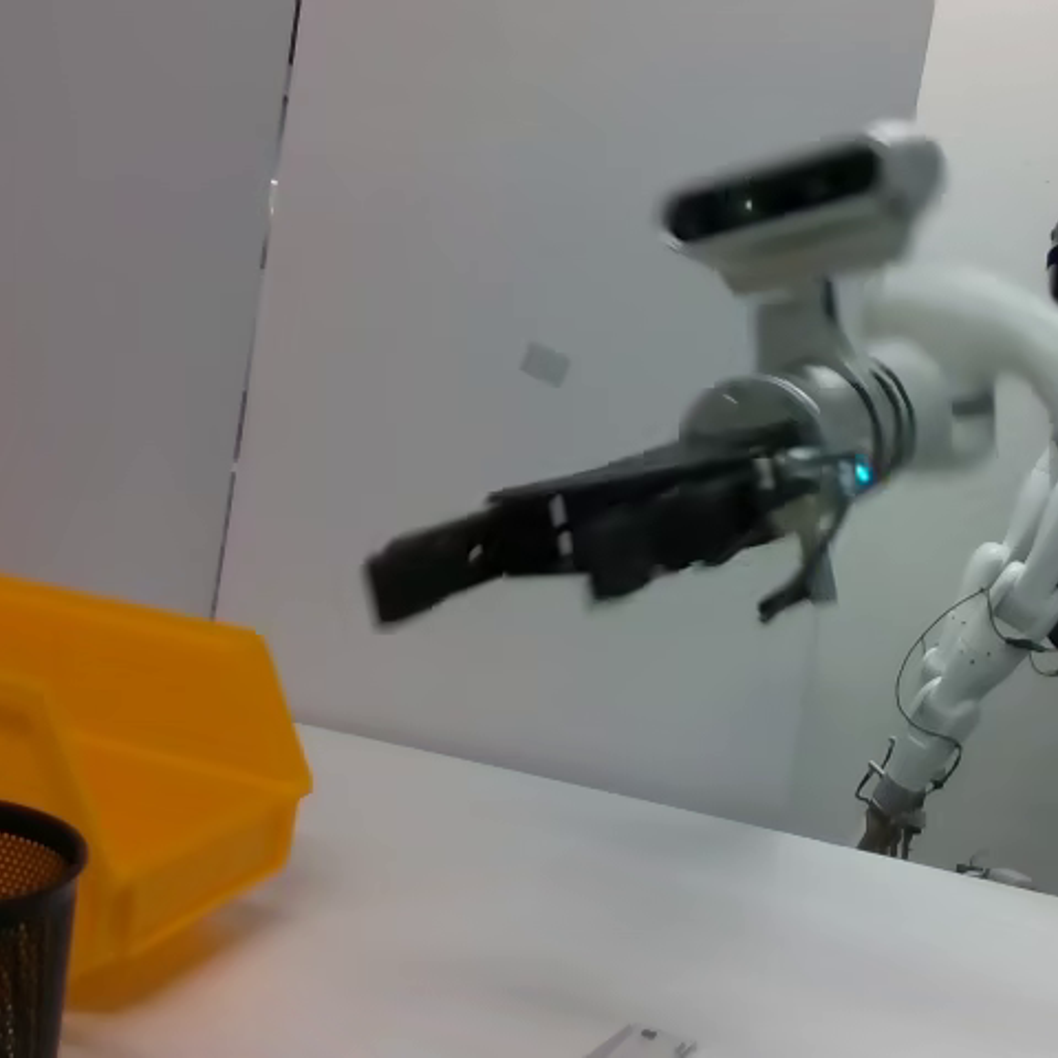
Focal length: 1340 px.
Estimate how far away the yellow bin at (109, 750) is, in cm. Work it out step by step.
Actual size ~ 16.5 cm
Opposite edges: (143, 607), (143, 997)
Apparent size = 997 - 607 = 390 px
Depth = focal length * actual size / apparent size = 1340 * 16.5 / 390 = 56.7 cm
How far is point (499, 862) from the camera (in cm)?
69.9
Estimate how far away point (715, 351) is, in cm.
85.2
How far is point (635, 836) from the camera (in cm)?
78.0
